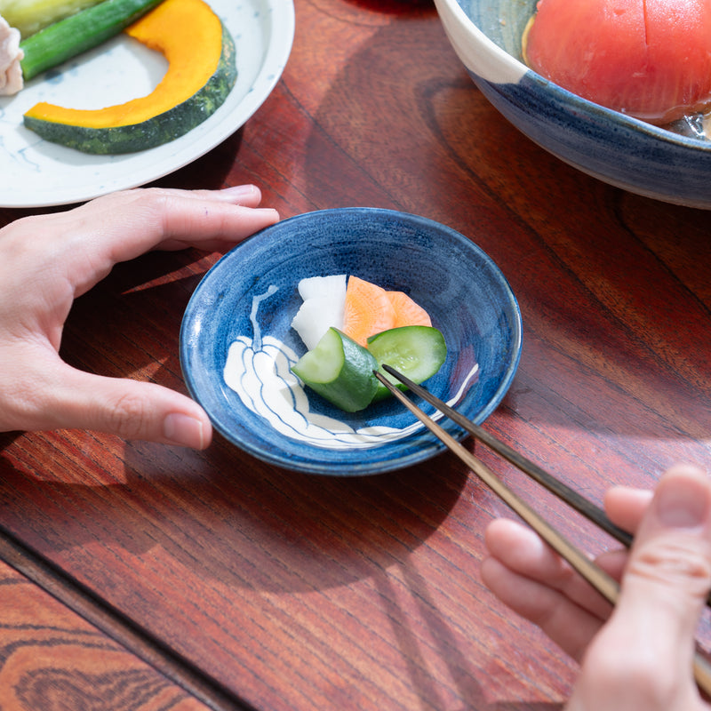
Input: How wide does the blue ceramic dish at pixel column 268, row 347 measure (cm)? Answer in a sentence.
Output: The estimated width of the blue ceramic dish at pixel column 268, row 347 is 12.6 centimeters.
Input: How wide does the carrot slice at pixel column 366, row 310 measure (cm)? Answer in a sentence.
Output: The estimated width of the carrot slice at pixel column 366, row 310 is 2.5 centimeters.
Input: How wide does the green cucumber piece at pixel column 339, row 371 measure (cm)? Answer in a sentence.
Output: The estimated width of the green cucumber piece at pixel column 339, row 371 is 2.7 centimeters.
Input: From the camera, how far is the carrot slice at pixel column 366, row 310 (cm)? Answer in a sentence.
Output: Looking through the camera, the carrot slice at pixel column 366, row 310 is about 38.1 centimeters away.
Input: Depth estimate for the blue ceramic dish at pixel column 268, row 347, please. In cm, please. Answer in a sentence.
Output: The estimated depth of the blue ceramic dish at pixel column 268, row 347 from the camera is 38.7 centimeters.
